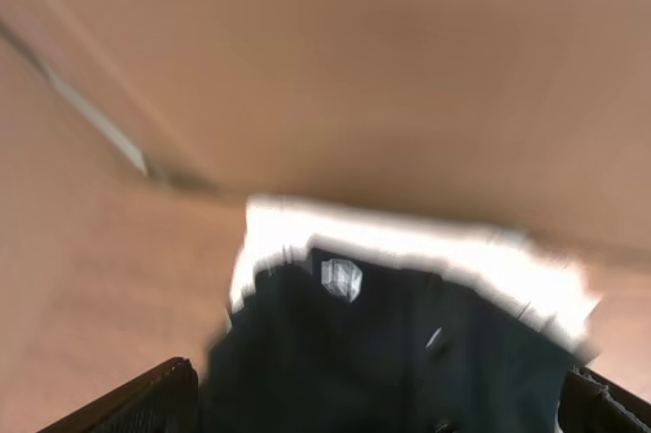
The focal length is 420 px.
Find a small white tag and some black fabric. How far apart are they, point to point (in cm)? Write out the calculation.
Small white tag: pixel (342, 275), depth: about 27.1 cm
Black fabric: pixel (333, 392), depth: about 21.8 cm
Difference across the image: about 5.5 cm
Depth difference = 27.1 - 21.8 = 5.3 cm
Straight-line distance = sqrt(difference across the image^2 + depth difference^2) = sqrt(5.5^2 + 5.3^2) = 7.6 cm
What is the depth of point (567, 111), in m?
0.238
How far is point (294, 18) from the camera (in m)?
0.219
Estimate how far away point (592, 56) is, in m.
0.201
